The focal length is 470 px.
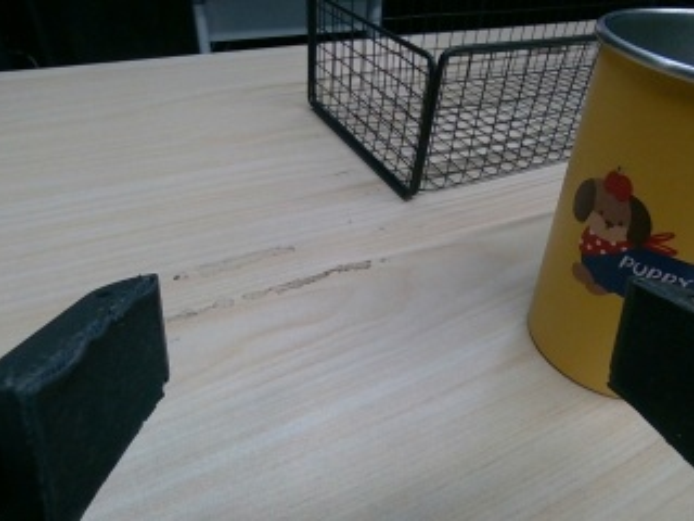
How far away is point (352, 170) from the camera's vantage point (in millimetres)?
290

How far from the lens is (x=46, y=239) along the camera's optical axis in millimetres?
227

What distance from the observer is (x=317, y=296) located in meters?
0.206

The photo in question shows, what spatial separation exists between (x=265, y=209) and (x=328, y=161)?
0.063m

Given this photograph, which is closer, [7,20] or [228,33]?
[7,20]

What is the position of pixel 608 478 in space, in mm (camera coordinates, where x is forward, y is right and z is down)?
(148, 83, 69)

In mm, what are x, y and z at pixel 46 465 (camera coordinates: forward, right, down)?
(57, -37, 25)

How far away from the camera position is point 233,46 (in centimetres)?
197.4

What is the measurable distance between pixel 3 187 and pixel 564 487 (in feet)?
0.998

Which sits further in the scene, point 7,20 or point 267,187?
point 7,20

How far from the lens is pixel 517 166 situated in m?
0.304

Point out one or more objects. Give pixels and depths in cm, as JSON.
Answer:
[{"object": "yellow puppy-print cup", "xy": [684, 196], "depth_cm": 11.5}]

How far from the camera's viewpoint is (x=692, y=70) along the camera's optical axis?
100 millimetres

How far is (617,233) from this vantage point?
13.3cm

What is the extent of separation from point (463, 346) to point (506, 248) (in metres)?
0.072

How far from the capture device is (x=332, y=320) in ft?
0.642

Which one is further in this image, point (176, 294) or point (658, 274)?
point (176, 294)

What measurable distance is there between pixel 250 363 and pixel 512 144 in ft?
0.807
